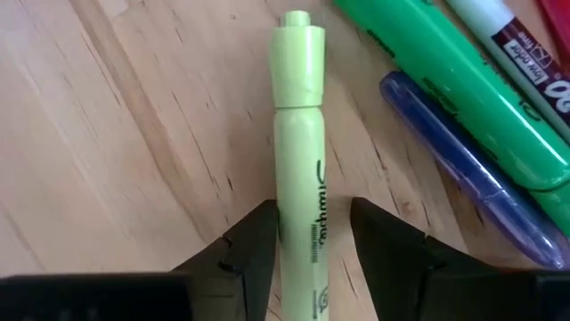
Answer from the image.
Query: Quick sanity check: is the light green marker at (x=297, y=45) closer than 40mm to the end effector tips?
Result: No
